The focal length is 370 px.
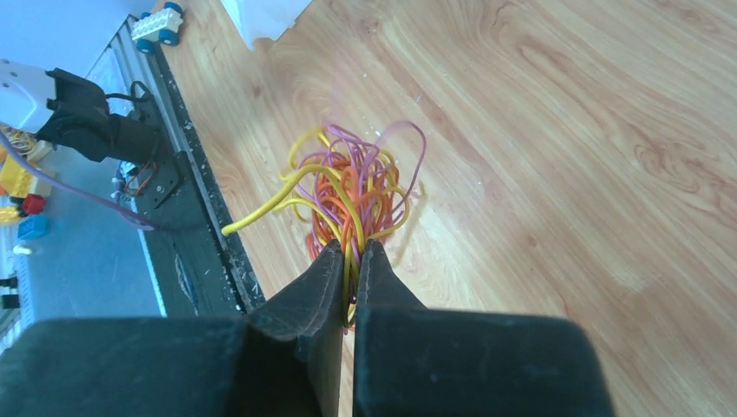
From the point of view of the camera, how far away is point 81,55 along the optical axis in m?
0.70

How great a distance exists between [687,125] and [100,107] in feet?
1.99

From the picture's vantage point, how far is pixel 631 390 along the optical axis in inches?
9.62

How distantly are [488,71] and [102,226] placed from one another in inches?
24.88

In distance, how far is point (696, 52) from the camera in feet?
0.84

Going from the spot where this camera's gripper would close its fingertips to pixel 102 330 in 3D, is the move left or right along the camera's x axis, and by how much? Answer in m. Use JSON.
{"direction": "left", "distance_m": 0.018}

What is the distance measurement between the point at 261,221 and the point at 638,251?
362mm

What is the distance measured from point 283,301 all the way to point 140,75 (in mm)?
701

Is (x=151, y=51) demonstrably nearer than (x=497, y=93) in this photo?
No

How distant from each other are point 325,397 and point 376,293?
1.03 inches

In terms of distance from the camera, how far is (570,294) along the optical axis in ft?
0.89

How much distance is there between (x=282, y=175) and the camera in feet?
1.42

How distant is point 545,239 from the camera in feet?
0.94

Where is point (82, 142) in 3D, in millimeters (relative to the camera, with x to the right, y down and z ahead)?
(-354, -81, 462)

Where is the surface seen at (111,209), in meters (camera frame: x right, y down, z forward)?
(-0.414, 0.006, 0.605)

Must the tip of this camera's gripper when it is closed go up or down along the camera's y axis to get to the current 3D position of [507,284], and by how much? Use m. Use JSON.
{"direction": "down", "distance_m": 0.044}

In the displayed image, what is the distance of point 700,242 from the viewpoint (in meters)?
0.24

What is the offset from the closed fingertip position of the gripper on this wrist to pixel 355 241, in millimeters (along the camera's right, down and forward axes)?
(2, -5, -14)

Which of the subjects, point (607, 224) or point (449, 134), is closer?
point (607, 224)

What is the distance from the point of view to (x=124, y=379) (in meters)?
0.03

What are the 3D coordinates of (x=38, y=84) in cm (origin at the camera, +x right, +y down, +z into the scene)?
(-37.0, -13.8, 41.9)

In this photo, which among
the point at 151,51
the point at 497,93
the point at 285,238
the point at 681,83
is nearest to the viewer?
the point at 681,83

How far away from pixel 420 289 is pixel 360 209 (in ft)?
0.64

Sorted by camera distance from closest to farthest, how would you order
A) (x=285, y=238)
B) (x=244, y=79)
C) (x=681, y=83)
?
(x=681, y=83), (x=285, y=238), (x=244, y=79)

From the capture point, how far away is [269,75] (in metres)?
0.47

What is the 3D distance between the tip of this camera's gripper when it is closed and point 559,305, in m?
0.20

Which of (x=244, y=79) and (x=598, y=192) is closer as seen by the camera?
(x=598, y=192)
